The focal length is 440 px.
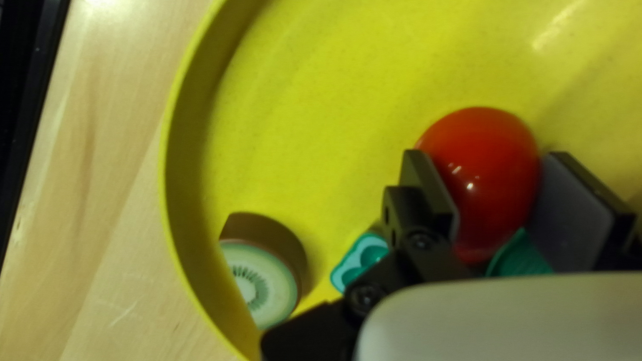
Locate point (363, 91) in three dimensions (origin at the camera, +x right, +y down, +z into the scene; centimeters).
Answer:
(1.5, -3.2, 16.0)

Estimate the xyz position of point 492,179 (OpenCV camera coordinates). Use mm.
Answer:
(55, 0, 146)

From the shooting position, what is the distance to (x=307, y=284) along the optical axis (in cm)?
20.6

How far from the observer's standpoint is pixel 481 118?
0.509ft

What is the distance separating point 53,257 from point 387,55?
0.183 m

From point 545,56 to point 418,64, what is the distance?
1.63 inches

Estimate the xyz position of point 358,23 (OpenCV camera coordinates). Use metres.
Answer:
(0.012, -0.052, 0.150)

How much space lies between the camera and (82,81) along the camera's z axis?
6.57 inches

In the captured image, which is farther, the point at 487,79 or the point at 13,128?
the point at 13,128

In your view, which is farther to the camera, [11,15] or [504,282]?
[11,15]

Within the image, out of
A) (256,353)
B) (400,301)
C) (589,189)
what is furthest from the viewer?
(256,353)

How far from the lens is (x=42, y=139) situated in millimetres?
180

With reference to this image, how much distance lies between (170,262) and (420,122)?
0.132 m

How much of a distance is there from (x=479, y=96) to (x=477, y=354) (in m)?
0.113

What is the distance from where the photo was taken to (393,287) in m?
0.103

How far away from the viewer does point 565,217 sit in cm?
13.7

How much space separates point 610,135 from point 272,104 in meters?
0.122

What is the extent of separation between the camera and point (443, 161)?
15.3 cm

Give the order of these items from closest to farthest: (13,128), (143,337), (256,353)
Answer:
(13,128)
(256,353)
(143,337)

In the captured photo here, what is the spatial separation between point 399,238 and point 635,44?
0.350 feet

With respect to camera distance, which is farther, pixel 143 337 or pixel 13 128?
pixel 143 337

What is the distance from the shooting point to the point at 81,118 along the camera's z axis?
0.572 ft

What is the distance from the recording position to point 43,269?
0.705 feet
